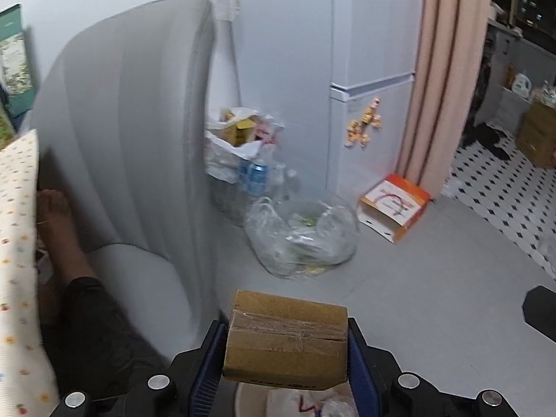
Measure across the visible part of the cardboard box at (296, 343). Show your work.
Actual size ~ 4.4 cm
Edge pixels: (228, 334), (347, 350)
Apparent size = sqrt((347 - 228)**2 + (350 - 334)**2) = 120 px
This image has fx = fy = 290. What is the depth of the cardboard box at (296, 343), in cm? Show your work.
Distance from the camera = focal length * actual size / apparent size = 290 * 4.4 / 120 = 10.6 cm
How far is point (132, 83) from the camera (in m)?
0.341
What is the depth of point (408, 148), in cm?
113.3
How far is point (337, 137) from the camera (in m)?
0.845
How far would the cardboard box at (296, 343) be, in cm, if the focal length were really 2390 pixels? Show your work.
Distance from the camera = focal length * actual size / apparent size = 2390 * 4.4 / 120 = 87.6 cm
